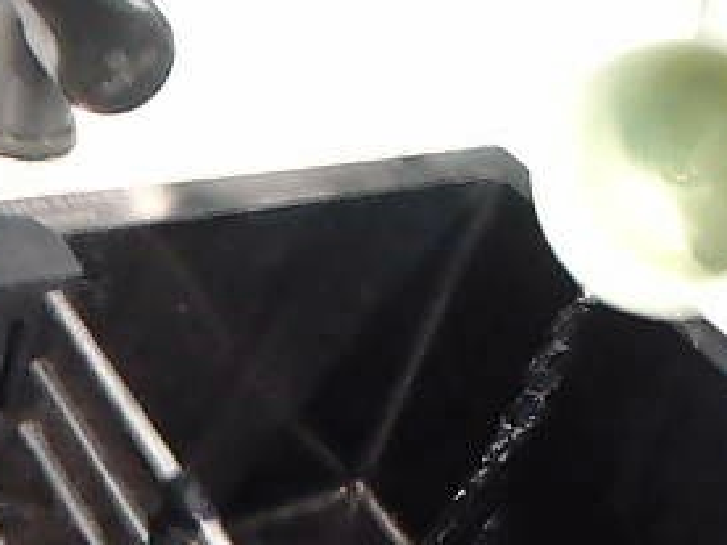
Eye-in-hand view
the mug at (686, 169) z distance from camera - 16 inches.
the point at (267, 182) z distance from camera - 19 inches.
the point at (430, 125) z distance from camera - 23 inches.
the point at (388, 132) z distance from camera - 23 inches.
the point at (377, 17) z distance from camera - 26 inches.
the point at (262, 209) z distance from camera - 19 inches.
